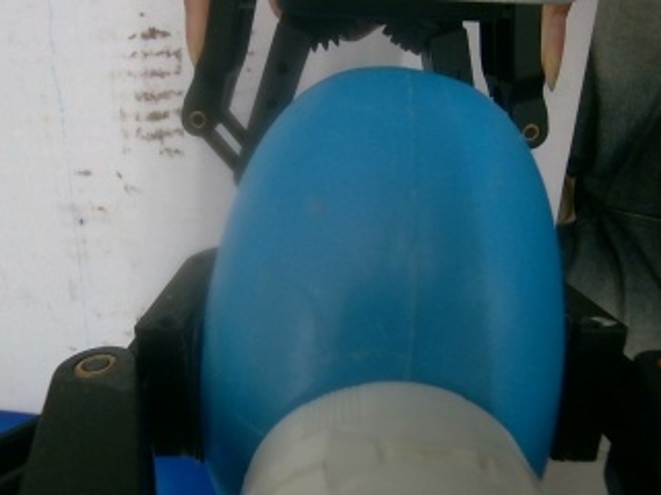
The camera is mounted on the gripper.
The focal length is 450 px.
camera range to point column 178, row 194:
27.4 cm.
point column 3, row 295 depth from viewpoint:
29.9 cm.
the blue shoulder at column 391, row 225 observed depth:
7.0 cm.
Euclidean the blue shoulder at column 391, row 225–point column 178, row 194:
23.1 cm.
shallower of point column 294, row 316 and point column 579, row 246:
Point column 294, row 316.
